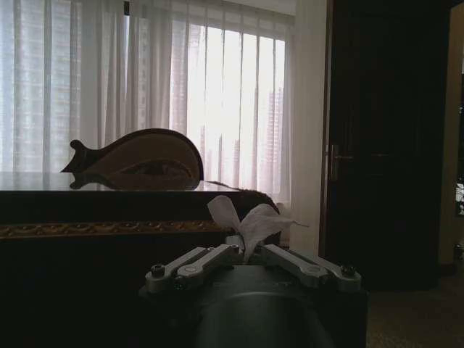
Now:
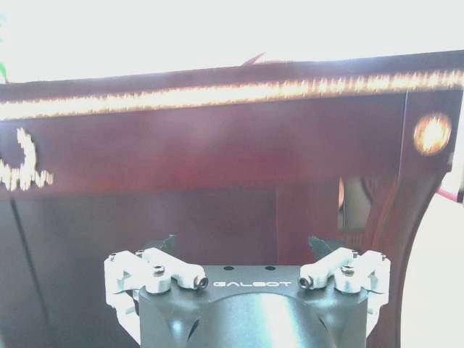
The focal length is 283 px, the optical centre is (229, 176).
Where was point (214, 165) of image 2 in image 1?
out of view
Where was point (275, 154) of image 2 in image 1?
out of view
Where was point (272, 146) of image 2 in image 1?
out of view
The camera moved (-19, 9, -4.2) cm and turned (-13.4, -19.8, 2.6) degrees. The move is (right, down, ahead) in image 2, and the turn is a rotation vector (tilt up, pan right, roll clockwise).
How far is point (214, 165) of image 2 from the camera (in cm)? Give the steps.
Same point in image 1: out of view, so can't triangulate
Estimated depth ~ 39.8 cm
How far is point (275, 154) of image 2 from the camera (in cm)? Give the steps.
Same point in image 1: out of view, so can't triangulate
Estimated depth ~ 39.0 cm
